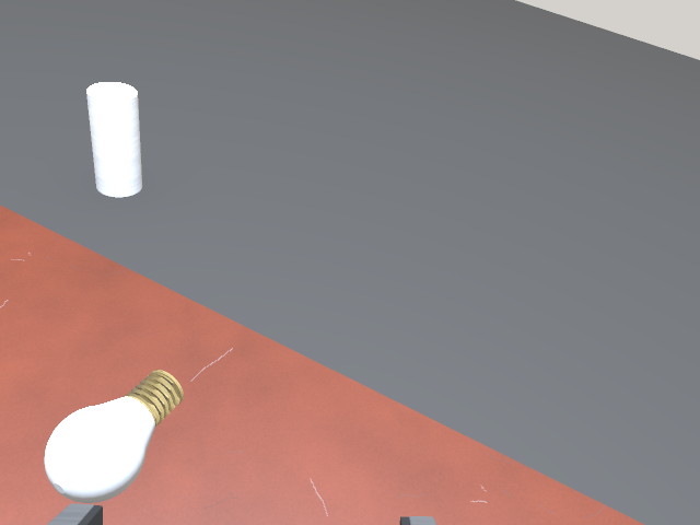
Query: The spot at column 623, row 298 and the bulb at column 108, row 441: which of them is farther from the lens?
Result: The spot at column 623, row 298
Query: How far into the scene is the cylinder at column 115, row 138, counting from the camera, in centimeters?
Result: 27.8 cm
Query: I'm wondering how far the bulb at column 108, row 441 is from the cylinder at column 115, row 138. [centimeters]
Result: 16.7 cm
Query: How far do you reckon the spot at column 623, row 298 is from the spot at column 138, row 194, in centimeters?
Result: 25.6 cm
Query: Which of the two, the spot at column 652, row 155 or the spot at column 482, row 27, is further from the camera?
Result: The spot at column 482, row 27
Query: what depth is the spot at column 430, row 19 at
[centimeters]
Result: 70.3 cm
Query: Tell me how far it is between the spot at column 482, row 27 and the spot at column 144, row 177. [centimeters]
Result: 53.5 cm
